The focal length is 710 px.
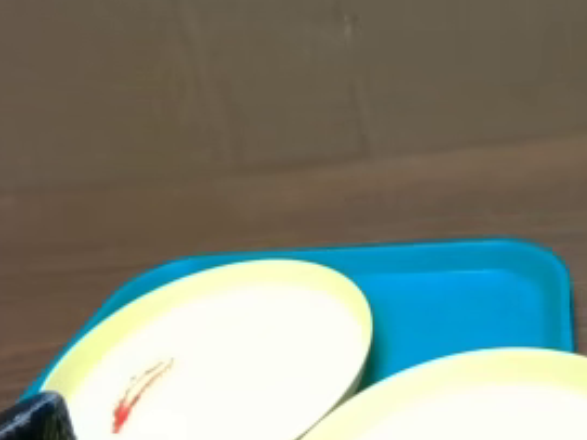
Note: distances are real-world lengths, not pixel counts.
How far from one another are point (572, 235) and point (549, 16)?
202 mm

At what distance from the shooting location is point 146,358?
449 millimetres

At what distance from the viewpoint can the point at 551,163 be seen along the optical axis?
1.809ft

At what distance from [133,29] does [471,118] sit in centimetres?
32.3

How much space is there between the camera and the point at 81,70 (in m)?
0.713

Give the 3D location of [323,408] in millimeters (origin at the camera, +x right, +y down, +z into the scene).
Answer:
(17, 96, 368)

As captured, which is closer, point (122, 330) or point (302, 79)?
point (122, 330)

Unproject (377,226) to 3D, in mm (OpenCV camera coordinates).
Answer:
(66, 5, 534)

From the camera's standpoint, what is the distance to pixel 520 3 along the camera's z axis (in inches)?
21.59

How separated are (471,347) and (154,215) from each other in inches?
14.13

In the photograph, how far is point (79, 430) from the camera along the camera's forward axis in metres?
0.399

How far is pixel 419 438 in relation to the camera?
12.61 inches

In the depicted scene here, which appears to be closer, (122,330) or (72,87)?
(122,330)

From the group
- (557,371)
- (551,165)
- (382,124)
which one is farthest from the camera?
(382,124)

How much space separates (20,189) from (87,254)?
0.233 metres

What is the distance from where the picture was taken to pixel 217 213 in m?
0.627

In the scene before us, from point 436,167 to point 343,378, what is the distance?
270 mm

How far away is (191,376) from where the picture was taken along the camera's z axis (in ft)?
1.393

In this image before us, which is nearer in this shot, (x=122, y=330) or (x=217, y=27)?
(x=122, y=330)

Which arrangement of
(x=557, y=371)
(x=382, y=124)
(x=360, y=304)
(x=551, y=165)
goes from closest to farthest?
(x=557, y=371)
(x=360, y=304)
(x=551, y=165)
(x=382, y=124)

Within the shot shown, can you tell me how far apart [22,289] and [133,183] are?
0.600 feet

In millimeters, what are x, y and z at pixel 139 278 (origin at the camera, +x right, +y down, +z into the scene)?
(-105, 40, 524)

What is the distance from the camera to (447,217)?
0.520 metres
